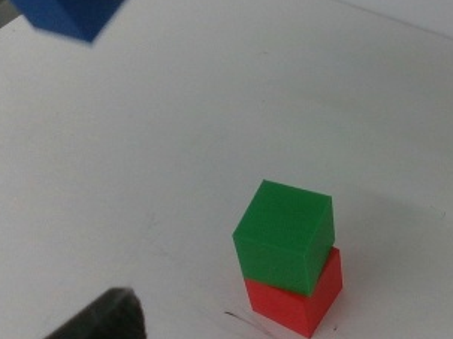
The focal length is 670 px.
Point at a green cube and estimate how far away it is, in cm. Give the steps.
Pixel: (283, 236)
Opposite edges: (270, 285), (297, 189)
Apparent size = √((297 − 270)² + (285 − 189)²) = 100 px
True size ≈ 6.7 cm
Depth = focal length × true size ÷ apparent size = 670 × 6.7 ÷ 100 = 44.9 cm
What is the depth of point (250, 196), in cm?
57.9
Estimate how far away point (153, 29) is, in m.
0.76
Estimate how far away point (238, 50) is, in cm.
71.9
